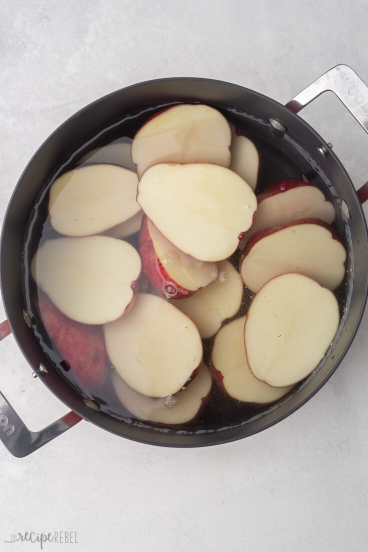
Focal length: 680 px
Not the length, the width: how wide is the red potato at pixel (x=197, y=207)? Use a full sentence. The real width of the red potato at pixel (x=197, y=207) is roughly 2.5 inches.
